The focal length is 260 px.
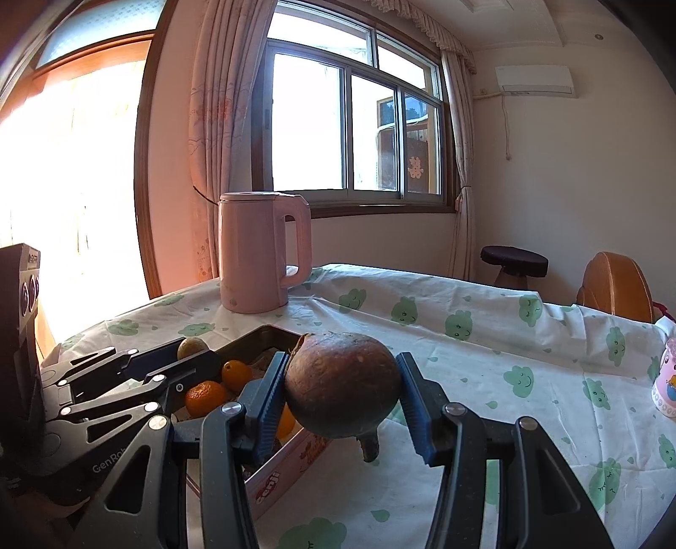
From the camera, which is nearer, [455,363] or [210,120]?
[455,363]

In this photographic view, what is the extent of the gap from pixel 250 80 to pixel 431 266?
188.3 centimetres

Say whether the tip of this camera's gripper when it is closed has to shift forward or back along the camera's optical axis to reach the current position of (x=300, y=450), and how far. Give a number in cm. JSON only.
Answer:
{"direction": "forward", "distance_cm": 3.5}

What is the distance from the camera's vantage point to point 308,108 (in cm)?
120.1

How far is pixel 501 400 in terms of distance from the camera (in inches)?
9.00

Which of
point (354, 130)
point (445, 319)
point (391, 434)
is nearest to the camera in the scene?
point (391, 434)

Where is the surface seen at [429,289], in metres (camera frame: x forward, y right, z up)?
(0.416, 0.148, 0.003)

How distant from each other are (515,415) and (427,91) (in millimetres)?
2638

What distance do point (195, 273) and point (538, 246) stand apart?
8.440ft

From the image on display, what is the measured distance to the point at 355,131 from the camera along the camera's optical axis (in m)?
1.441

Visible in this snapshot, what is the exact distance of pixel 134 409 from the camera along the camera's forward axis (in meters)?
0.078

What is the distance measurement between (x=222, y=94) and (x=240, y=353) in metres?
1.053

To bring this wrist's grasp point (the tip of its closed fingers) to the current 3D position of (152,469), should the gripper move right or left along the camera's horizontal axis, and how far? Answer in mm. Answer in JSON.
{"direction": "left", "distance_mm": 51}

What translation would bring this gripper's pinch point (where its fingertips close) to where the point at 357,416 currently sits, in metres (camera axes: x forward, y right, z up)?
(-0.044, 0.005, -0.009)

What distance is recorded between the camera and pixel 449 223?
7.034ft

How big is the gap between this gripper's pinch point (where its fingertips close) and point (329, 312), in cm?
30.9

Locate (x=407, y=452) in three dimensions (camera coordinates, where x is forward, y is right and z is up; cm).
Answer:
(18.7, 5.7, -14.0)

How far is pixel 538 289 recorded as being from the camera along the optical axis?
6.224 feet

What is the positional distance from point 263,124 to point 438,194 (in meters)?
1.617

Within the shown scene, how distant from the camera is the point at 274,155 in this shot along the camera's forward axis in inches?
46.18

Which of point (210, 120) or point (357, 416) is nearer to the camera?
point (357, 416)

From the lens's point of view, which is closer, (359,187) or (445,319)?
(445,319)

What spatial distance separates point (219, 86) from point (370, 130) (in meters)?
1.086

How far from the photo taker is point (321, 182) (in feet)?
4.612

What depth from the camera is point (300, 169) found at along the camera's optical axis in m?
1.298

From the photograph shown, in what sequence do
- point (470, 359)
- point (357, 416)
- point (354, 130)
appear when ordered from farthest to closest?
point (354, 130), point (470, 359), point (357, 416)

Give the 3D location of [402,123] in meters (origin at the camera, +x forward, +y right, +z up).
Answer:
(1.587, 0.451, 1.240)
